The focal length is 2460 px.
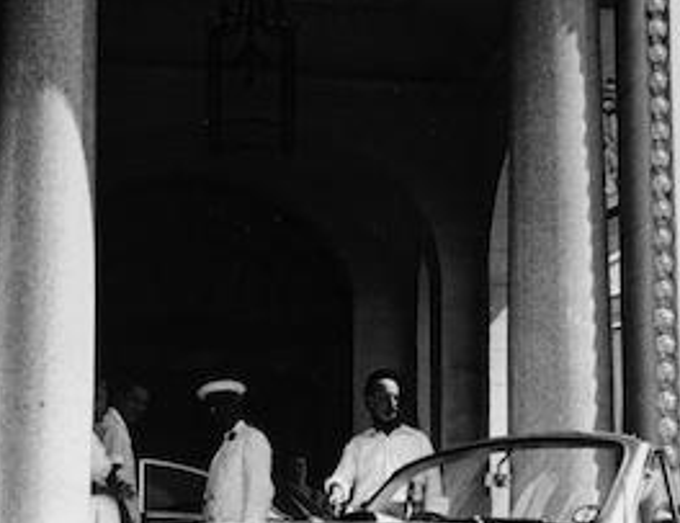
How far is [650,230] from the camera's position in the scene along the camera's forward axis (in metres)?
15.8

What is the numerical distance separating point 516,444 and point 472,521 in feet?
2.09

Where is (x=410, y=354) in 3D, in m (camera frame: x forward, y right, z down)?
(22.13, 0.64, 0.83)

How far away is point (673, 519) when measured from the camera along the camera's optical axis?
8.76 m

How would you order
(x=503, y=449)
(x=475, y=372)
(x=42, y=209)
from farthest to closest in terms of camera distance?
1. (x=475, y=372)
2. (x=42, y=209)
3. (x=503, y=449)

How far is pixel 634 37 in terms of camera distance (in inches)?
635

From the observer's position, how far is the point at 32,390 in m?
14.6

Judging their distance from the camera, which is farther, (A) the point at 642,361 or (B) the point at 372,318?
(B) the point at 372,318

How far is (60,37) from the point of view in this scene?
1521 centimetres

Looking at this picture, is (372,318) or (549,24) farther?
(372,318)

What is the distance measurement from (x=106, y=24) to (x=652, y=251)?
21.4ft

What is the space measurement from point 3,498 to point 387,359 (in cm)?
812

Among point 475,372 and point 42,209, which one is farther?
point 475,372

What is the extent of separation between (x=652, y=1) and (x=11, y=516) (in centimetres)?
534

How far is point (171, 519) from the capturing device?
16.9m

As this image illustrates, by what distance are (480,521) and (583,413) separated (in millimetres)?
7066

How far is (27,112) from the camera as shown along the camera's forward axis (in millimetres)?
15075

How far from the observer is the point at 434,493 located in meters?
9.26

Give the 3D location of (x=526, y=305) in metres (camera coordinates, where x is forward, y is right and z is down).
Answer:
(15.72, 1.19, 0.28)

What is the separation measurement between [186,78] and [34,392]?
7.32m

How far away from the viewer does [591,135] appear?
1596cm

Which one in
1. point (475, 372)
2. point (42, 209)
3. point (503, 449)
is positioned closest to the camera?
point (503, 449)

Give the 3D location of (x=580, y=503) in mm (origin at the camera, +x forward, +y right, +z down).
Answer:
(8622, 847, 852)
